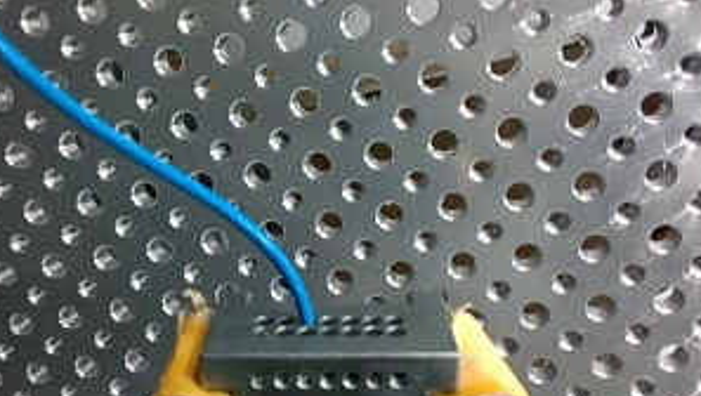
**Question:** Say which is nearer to the lens: the grey connector block at (333, 335) or the surface at (376, 29).
**Answer:** The grey connector block at (333, 335)

**Question:** Where along the depth axis is the surface at (470, 90), counting from the camera? I need it in cm.
**Answer:** ~21.6 centimetres

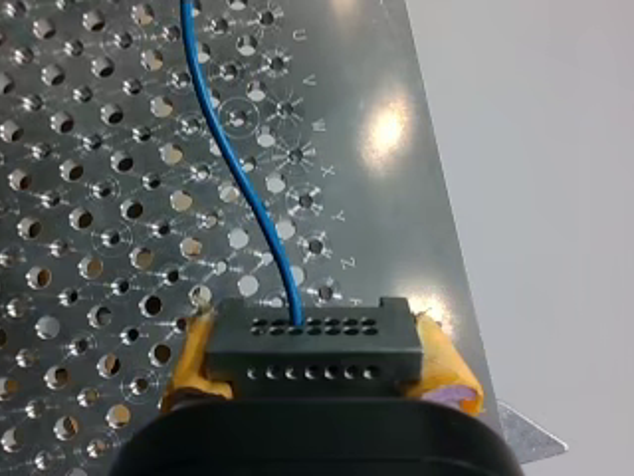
**Question:** Where along the depth axis is the surface at (470, 104), counting from the camera? I need it in cm.
**Answer:** ~27.2 centimetres

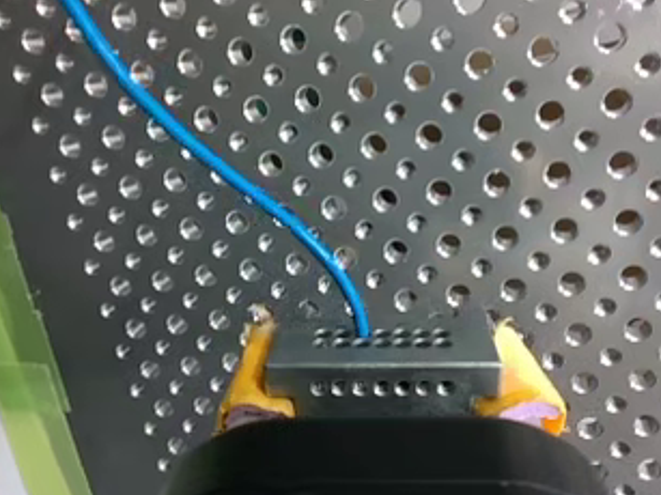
**Question:** Where along the depth axis is the perforated table at (610, 201), counting from the camera? I need it in cm.
**Answer:** ~21.2 centimetres

